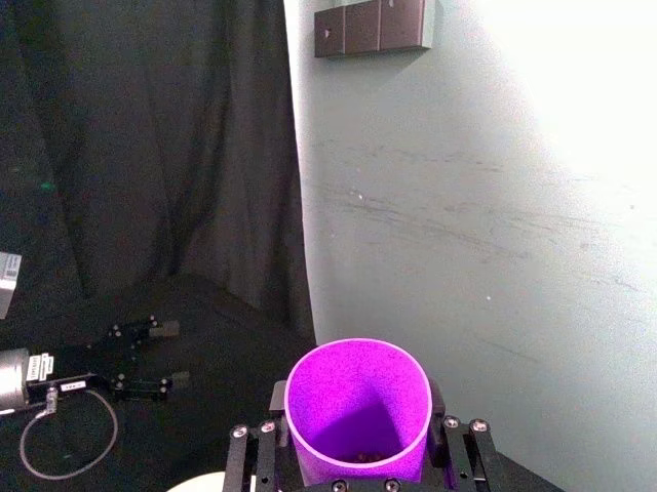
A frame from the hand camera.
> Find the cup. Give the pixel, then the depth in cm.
<358, 409>, 17 centimetres
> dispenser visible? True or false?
False.
